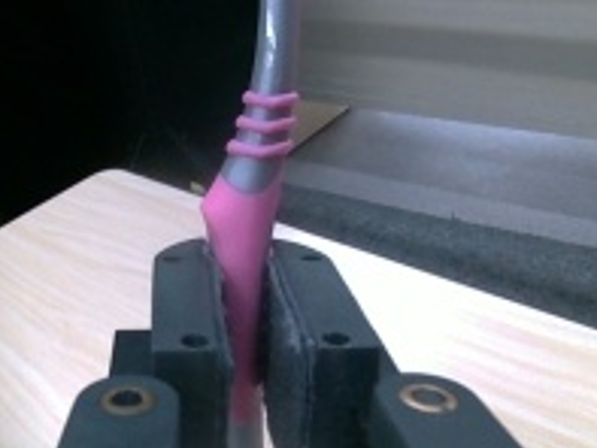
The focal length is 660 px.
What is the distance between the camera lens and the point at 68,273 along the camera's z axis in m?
0.515

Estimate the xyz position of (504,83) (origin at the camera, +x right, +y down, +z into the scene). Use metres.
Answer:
(0.409, -0.286, 1.460)

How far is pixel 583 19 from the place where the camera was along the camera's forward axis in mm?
1316

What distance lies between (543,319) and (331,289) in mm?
359

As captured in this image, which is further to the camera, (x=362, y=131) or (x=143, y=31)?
(x=362, y=131)

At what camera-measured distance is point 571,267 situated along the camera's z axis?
1474 millimetres

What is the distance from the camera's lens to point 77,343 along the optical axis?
0.440m

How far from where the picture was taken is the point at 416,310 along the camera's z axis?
0.436 meters

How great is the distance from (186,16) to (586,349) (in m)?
1.123

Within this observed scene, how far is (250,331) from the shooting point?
9.8cm

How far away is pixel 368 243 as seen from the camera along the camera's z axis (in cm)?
162.8

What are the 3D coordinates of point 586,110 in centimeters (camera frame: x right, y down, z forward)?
(54.1, -21.6, 139.8)

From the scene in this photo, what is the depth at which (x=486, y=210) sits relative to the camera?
1688 millimetres

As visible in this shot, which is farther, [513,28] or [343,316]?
[513,28]

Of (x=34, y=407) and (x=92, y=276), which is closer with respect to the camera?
(x=34, y=407)

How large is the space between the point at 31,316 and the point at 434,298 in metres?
0.290

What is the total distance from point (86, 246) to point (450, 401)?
1.687 feet
